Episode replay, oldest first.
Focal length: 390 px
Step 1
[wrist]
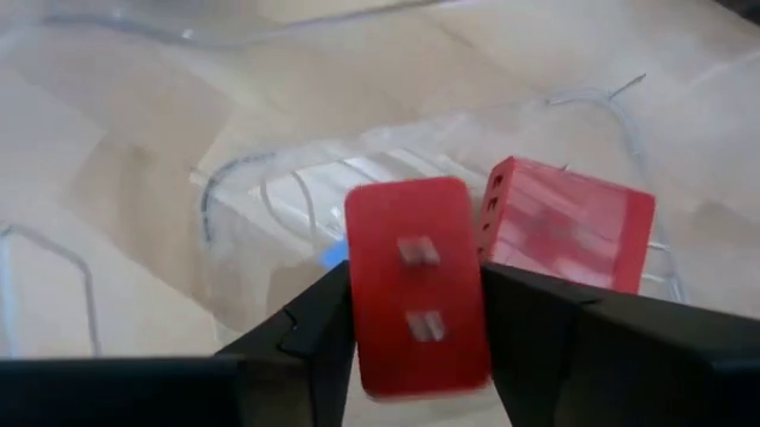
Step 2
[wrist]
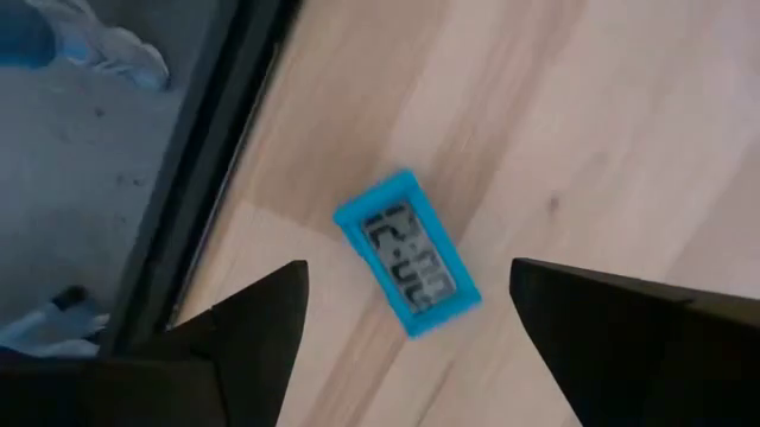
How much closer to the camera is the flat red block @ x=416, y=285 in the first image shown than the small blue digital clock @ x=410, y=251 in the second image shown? 7.2 cm
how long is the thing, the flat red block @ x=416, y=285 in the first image 4.5 cm
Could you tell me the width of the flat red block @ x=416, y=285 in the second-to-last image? 2.7 cm
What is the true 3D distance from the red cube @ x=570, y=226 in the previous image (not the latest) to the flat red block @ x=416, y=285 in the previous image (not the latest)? 7.9 cm
